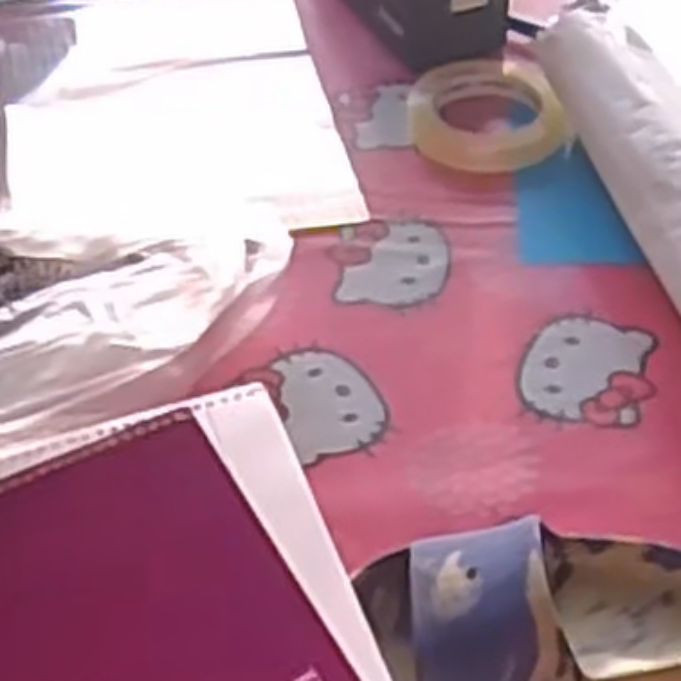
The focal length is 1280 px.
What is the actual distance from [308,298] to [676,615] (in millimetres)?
287

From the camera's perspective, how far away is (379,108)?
89.0 cm

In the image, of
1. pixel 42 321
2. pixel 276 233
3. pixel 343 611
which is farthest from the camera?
pixel 276 233

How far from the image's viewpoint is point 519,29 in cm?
93.5

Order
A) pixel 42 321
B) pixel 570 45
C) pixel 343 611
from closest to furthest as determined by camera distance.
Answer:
pixel 343 611 < pixel 42 321 < pixel 570 45

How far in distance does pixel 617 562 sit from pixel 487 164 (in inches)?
13.11

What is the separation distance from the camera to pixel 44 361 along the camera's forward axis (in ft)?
2.048

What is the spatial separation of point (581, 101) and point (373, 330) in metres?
0.208

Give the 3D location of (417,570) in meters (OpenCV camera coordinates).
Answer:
(0.033, 0.098, 0.556)

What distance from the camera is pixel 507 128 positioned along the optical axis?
83.9 centimetres

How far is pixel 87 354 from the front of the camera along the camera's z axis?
628 mm

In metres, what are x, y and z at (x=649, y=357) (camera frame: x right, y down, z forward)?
(0.170, 0.009, 0.700)

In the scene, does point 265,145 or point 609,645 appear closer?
point 609,645

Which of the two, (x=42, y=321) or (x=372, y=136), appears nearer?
(x=42, y=321)

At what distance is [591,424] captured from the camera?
0.668 meters

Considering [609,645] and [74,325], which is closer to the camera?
[609,645]

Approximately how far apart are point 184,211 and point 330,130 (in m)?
0.151

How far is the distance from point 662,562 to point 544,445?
0.097 meters

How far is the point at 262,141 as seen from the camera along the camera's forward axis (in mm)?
856

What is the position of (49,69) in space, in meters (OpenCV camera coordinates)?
(-0.214, -0.200, 0.935)

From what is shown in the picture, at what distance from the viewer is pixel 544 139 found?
2.731 feet

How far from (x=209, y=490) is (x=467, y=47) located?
1.539 feet

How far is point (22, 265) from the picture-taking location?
721mm
